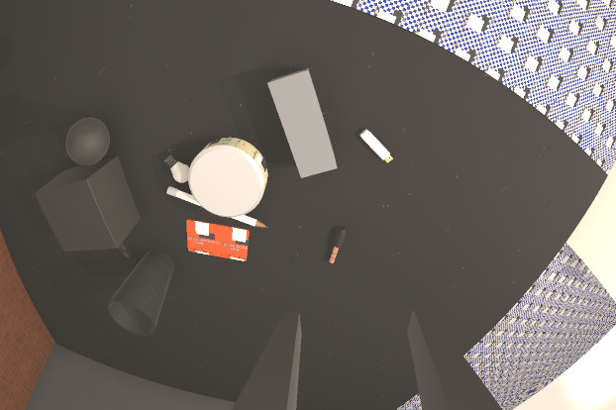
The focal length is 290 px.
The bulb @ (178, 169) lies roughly 27.8 centimetres from the fingertips.
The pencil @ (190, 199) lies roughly 29.2 centimetres from the fingertips.
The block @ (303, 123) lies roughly 20.8 centimetres from the fingertips.
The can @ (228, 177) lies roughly 23.2 centimetres from the fingertips.
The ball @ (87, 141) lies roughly 32.2 centimetres from the fingertips.
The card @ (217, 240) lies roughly 31.2 centimetres from the fingertips.
